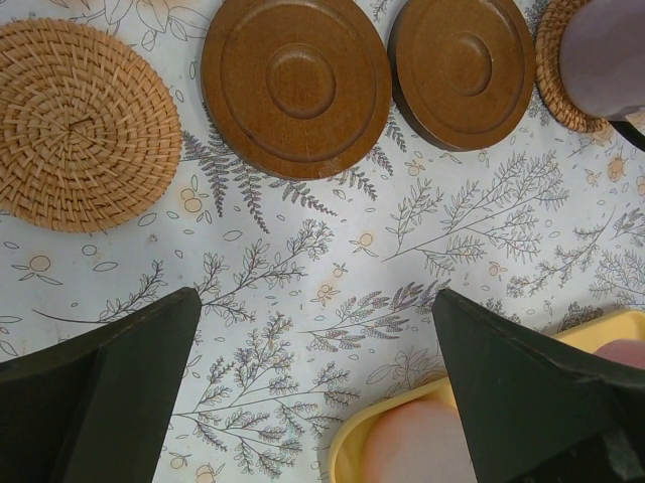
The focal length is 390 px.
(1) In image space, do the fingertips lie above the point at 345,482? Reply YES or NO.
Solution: YES
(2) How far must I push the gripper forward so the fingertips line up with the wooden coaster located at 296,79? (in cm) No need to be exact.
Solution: 13cm
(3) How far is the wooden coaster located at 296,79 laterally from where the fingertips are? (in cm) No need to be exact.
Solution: Left 1cm
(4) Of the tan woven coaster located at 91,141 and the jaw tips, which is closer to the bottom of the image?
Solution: The jaw tips
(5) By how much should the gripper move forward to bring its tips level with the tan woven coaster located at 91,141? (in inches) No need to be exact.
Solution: 3in
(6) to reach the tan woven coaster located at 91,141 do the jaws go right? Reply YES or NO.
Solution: NO
